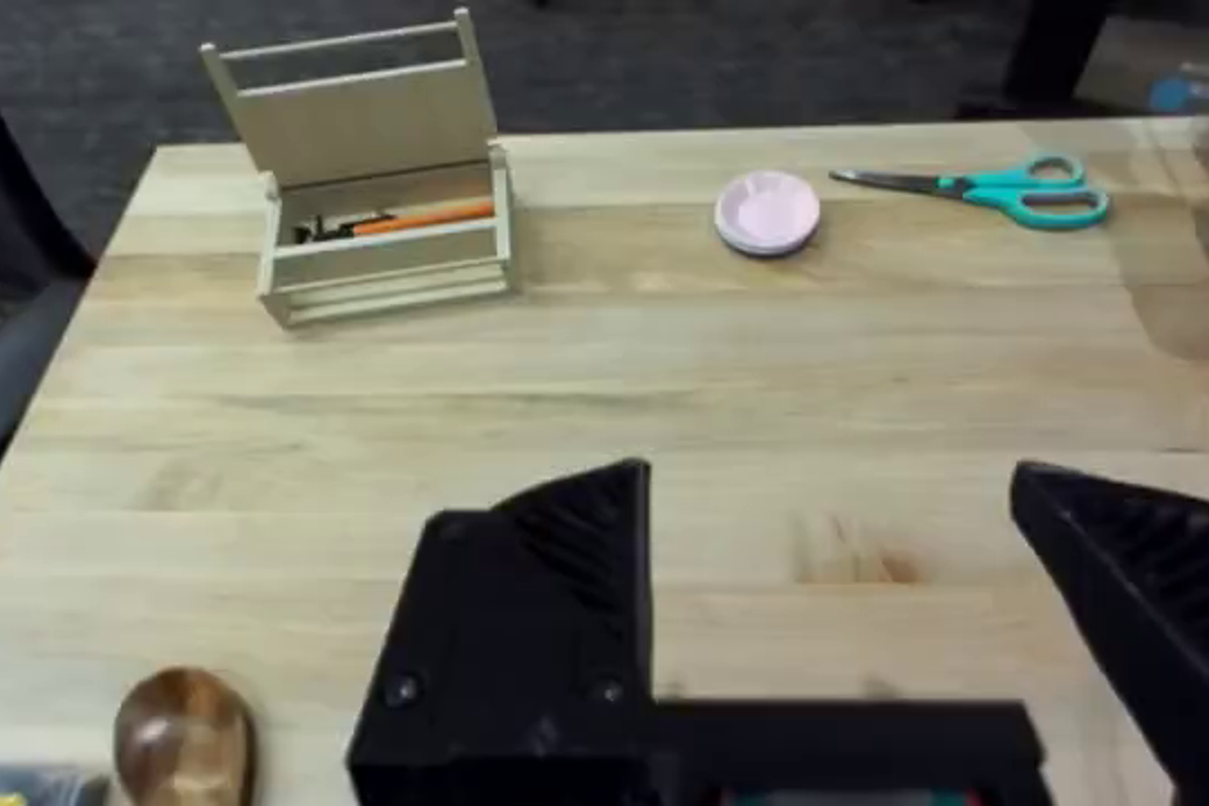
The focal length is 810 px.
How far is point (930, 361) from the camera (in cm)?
56.4
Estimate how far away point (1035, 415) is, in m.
0.537
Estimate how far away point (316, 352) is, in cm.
60.6
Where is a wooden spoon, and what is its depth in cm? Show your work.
Location: (182, 751)
Edges: (115, 736), (251, 736)
Apparent span = 251 - 115 = 136 px
Real span ≈ 7.4 cm
Depth = focal length * real span / apparent span = 810 * 7.4 / 136 = 44.1 cm
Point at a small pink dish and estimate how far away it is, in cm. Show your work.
Location: (764, 211)
Edges: (715, 213), (818, 213)
Apparent span = 818 - 715 = 103 px
Real span ≈ 7.9 cm
Depth = focal length * real span / apparent span = 810 * 7.9 / 103 = 62.1 cm
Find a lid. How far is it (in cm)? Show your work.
Location: (386, 122)
Edges: (234, 119), (484, 83)
Apparent span = sqrt((484 - 234)^2 + (119 - 83)^2) = 253 px
Real span ≈ 18.8 cm
Depth = focal length * real span / apparent span = 810 * 18.8 / 253 = 60.2 cm
